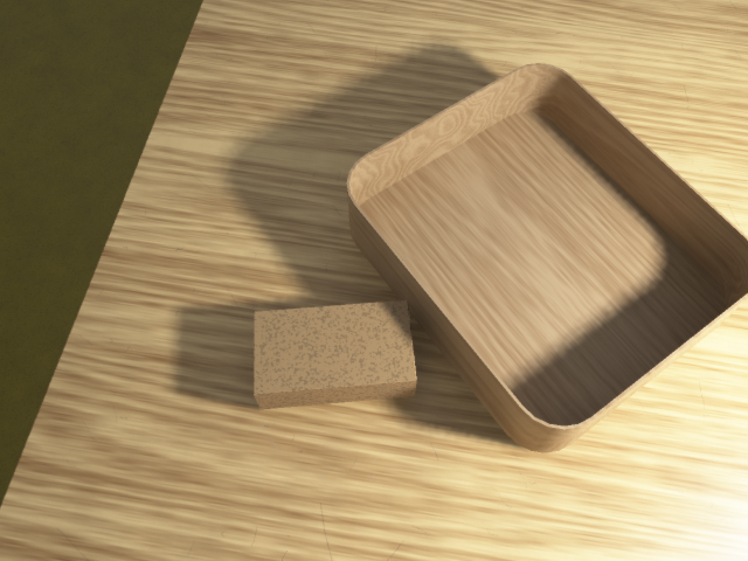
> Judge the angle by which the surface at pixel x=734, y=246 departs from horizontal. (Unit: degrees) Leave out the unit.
90
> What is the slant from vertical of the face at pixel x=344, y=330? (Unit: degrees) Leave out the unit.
90
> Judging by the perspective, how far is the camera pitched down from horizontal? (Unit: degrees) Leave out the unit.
64
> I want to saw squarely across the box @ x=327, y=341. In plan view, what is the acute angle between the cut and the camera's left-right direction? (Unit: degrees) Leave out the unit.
86
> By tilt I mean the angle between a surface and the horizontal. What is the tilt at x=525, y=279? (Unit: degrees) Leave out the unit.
0
